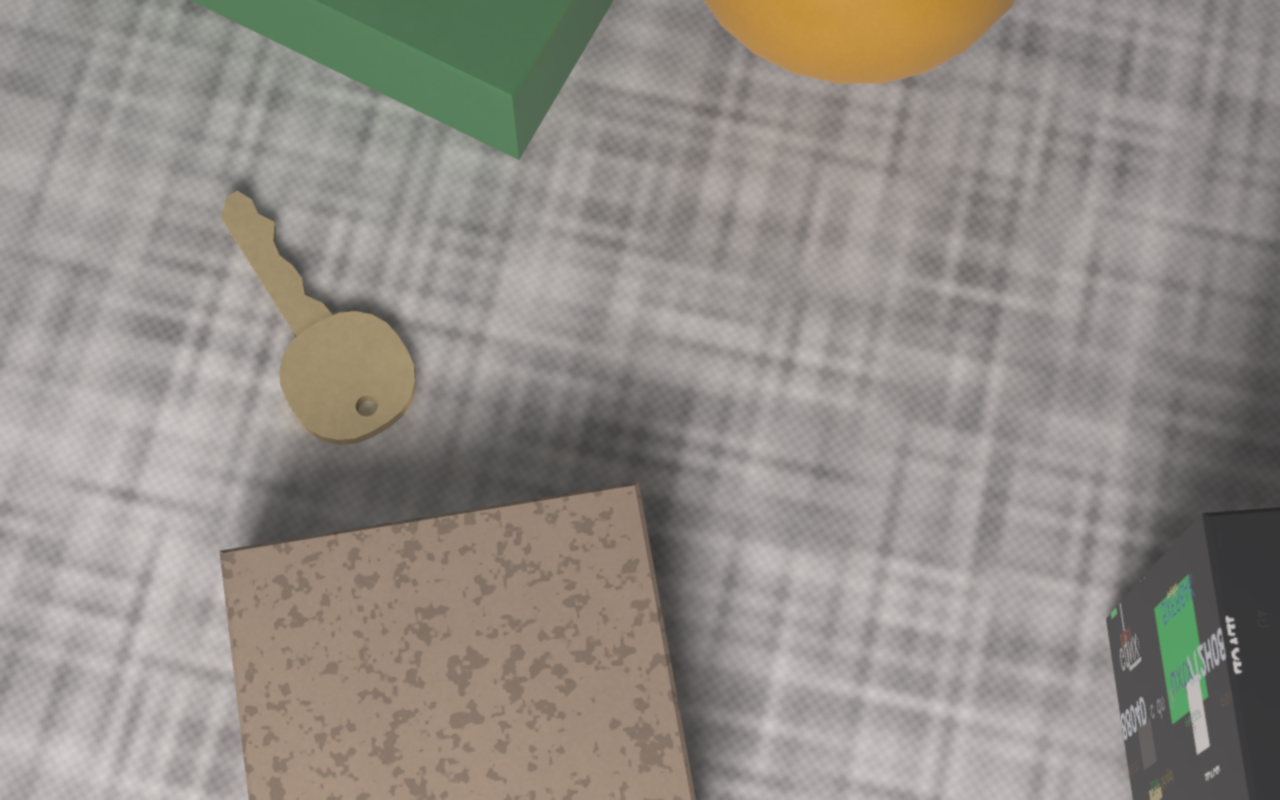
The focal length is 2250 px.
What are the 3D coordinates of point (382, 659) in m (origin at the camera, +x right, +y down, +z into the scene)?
(-0.042, 0.043, 0.371)

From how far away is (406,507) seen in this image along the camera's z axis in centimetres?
40.2

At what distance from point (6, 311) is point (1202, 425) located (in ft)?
0.719

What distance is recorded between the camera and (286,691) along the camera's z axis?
37.0cm

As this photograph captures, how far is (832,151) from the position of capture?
1.393ft

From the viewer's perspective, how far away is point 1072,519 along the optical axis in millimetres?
402

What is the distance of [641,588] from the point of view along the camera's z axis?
0.376 m

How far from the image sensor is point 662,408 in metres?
0.408

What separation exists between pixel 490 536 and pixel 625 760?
0.044 meters

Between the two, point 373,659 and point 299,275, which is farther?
point 299,275

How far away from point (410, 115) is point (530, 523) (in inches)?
3.62

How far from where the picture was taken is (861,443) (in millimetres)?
406

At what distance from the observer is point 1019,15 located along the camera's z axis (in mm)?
434

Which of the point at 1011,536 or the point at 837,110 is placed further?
the point at 837,110

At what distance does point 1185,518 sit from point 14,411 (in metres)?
0.211

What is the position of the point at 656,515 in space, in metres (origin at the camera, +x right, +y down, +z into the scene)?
(0.003, 0.021, 0.402)

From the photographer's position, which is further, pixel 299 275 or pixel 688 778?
pixel 299 275
